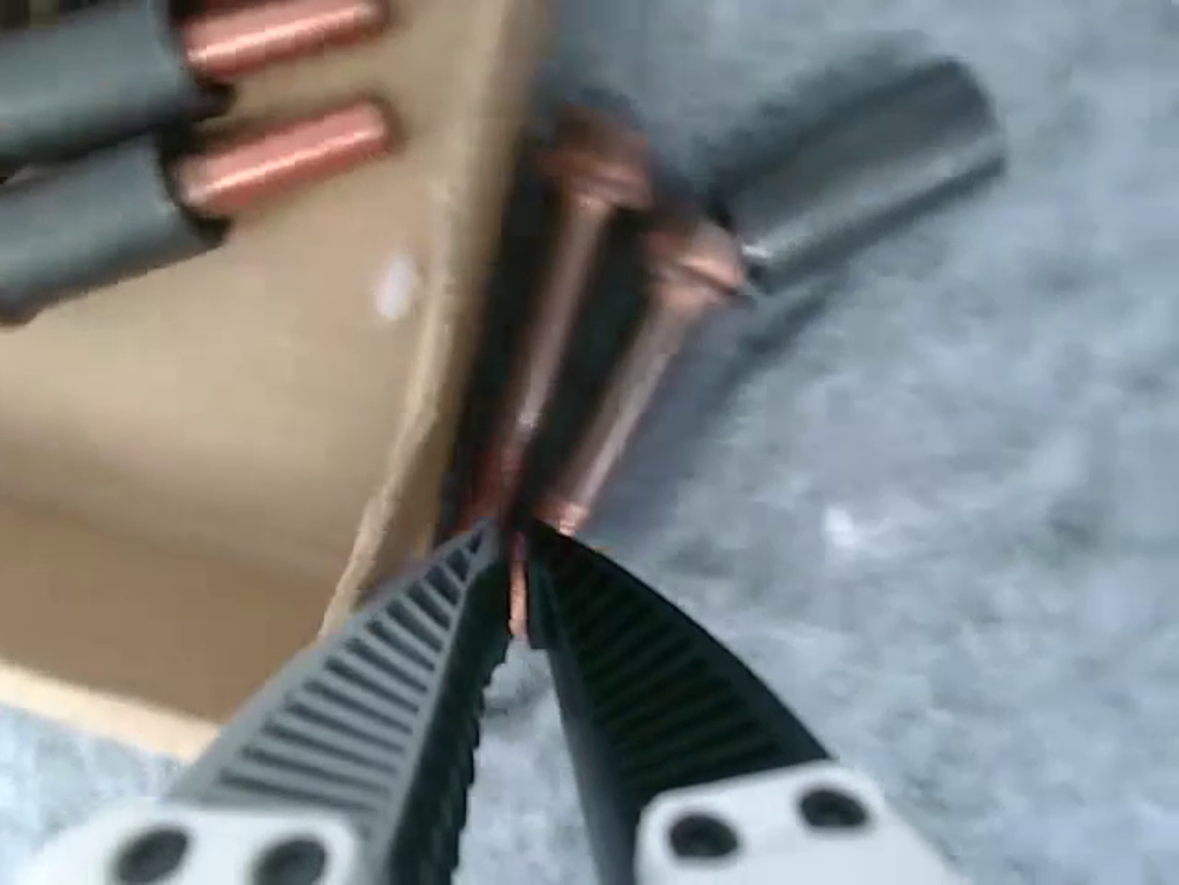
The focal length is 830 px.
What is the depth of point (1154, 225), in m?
0.121
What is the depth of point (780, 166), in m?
0.118
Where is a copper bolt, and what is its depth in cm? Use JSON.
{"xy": [227, 179], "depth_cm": 12.6}
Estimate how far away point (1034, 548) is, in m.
0.131
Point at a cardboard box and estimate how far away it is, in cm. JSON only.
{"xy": [227, 424], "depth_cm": 14.4}
